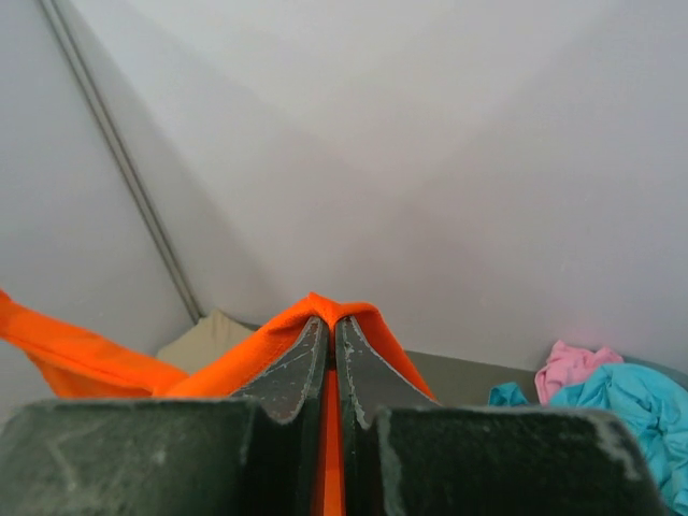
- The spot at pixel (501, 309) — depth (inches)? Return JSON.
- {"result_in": 31.5}
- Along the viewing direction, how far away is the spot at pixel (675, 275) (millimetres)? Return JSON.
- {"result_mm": 640}
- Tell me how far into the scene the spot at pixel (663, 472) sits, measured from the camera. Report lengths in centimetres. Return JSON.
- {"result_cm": 55.3}
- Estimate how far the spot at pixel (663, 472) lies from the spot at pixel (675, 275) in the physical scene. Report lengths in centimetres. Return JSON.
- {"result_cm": 28.6}
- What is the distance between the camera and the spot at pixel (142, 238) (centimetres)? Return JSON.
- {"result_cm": 103.0}
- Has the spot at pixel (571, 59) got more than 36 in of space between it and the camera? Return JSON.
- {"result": false}
